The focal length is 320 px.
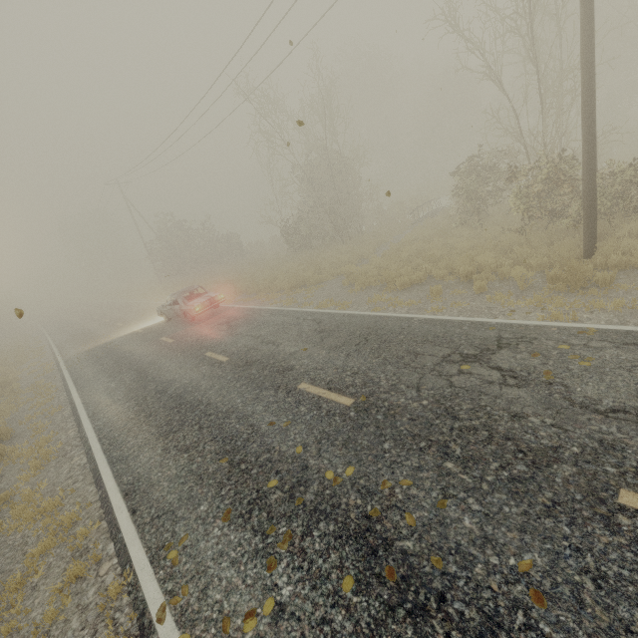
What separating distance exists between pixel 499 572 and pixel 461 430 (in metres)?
1.74

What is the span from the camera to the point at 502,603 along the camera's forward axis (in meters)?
2.64

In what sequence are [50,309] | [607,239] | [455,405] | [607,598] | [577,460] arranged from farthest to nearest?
[50,309]
[607,239]
[455,405]
[577,460]
[607,598]

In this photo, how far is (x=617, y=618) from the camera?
2.36m

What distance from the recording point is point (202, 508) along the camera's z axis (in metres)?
4.63

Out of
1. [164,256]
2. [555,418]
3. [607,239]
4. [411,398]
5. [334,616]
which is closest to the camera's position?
[334,616]

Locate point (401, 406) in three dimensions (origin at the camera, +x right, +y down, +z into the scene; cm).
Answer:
(134, 142, 520)

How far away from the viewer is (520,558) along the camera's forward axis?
2.87m

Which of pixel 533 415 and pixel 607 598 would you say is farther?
pixel 533 415

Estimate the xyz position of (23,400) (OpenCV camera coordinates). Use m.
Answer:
(-12.23, 3.36, 13.20)

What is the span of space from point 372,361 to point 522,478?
140 inches

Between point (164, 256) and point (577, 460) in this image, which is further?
point (164, 256)

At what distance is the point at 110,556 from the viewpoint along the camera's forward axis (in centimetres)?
459

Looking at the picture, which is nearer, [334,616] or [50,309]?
[334,616]

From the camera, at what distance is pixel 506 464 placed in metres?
3.71

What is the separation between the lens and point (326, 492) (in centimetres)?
416

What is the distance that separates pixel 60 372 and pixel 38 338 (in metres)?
19.6

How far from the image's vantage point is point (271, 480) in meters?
4.63

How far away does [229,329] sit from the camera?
12219 millimetres

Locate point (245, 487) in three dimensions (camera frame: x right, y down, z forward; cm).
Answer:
(-108, 249, 471)

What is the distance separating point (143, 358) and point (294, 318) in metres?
6.23
